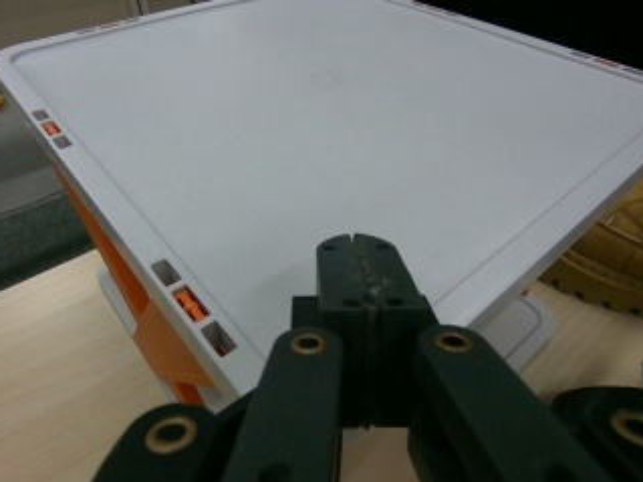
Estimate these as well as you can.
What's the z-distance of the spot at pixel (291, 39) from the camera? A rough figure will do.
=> 240 mm.
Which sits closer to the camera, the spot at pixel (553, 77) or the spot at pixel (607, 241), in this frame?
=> The spot at pixel (553, 77).
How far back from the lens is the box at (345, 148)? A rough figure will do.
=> 166 mm.
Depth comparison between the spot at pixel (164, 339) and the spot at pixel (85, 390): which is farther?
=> The spot at pixel (85, 390).
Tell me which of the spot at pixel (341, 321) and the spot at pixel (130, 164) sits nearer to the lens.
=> The spot at pixel (341, 321).
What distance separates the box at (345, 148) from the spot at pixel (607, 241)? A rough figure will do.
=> 232 mm.
